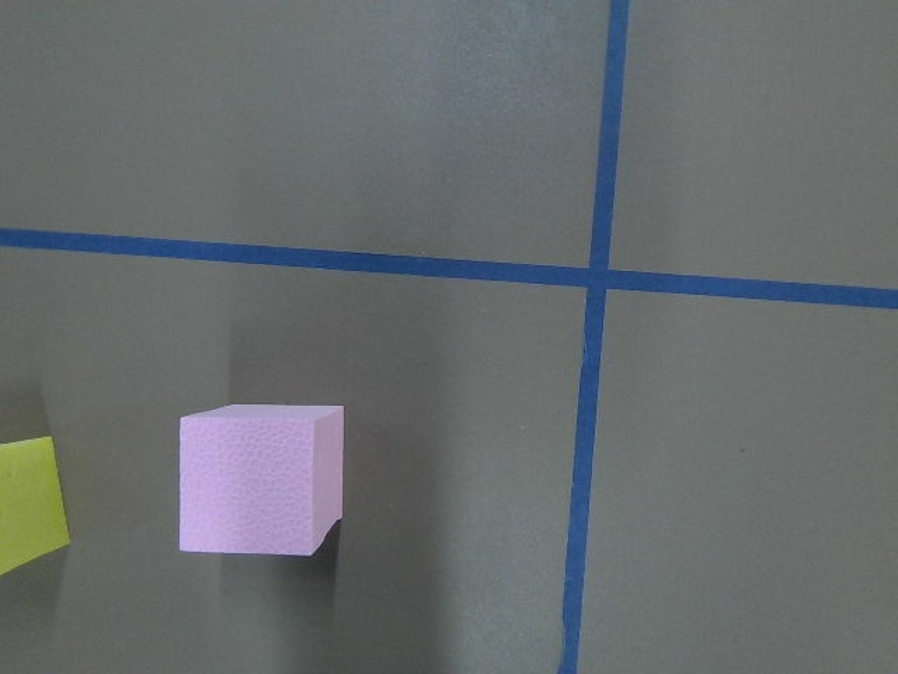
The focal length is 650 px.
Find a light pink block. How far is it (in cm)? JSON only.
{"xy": [260, 482], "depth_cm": 28.5}
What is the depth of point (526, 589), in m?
0.345
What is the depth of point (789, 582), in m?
0.339
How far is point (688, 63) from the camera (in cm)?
34.1
